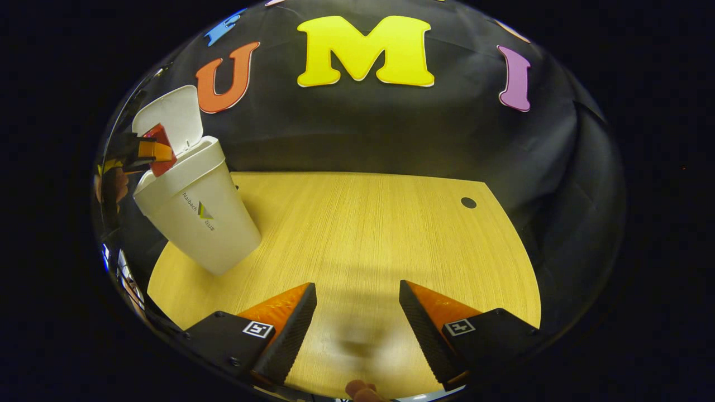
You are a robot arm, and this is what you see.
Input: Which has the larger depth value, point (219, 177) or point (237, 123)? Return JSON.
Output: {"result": "point (237, 123)"}
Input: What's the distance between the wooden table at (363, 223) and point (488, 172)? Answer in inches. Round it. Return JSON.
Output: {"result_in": 19}
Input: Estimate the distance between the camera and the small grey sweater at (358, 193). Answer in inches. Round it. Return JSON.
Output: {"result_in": null}
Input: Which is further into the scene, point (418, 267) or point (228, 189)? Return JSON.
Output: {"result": "point (418, 267)"}
